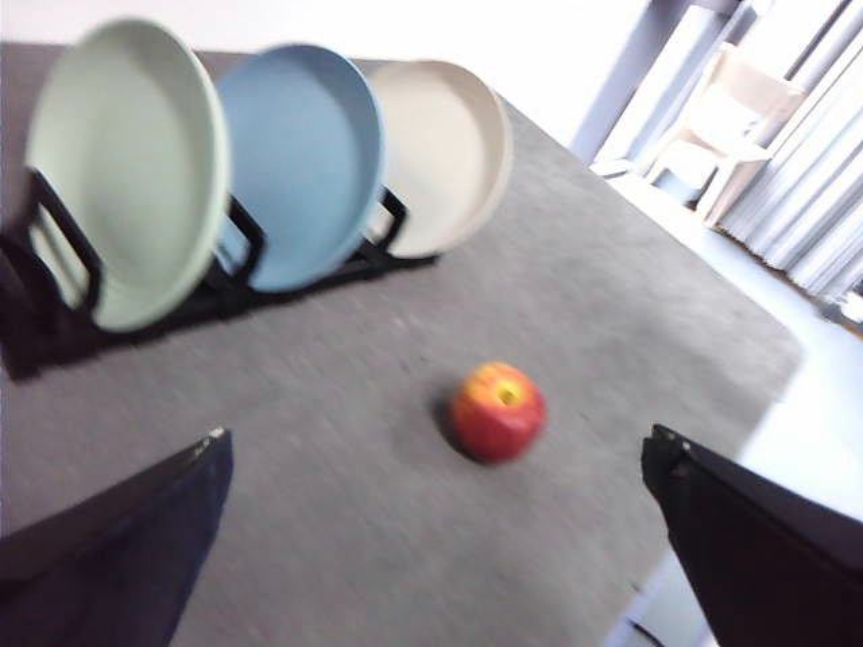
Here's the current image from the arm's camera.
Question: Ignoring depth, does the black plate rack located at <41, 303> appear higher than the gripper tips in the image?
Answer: Yes.

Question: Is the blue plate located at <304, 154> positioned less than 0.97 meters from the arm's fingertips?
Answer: yes

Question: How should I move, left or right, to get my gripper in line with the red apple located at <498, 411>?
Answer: Right, I think.

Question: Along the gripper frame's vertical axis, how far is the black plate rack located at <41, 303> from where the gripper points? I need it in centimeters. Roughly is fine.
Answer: The up/down offset of the black plate rack located at <41, 303> from the tool axis, in the gripper frame, is 6 centimeters down.

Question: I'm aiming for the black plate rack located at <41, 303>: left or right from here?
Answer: It's left for the black plate rack located at <41, 303>.

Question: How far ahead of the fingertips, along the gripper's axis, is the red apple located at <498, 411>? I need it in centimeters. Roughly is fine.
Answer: Roughly 29 centimeters.

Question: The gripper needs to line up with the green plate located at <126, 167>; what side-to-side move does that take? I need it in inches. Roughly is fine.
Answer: My estimate is 9 inches to the left.

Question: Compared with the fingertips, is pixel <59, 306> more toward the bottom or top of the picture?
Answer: Pixel <59, 306> is closer to the top edge than the fingertips.

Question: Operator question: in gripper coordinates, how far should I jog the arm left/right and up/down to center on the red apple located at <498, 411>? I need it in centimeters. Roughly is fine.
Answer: In the gripper frame, pointing the fingers straight at the red apple located at <498, 411> calls for a shift of 4 centimeters to the right and 15 centimeters down.

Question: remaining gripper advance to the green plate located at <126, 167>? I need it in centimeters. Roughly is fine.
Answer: Close to 34 centimeters.

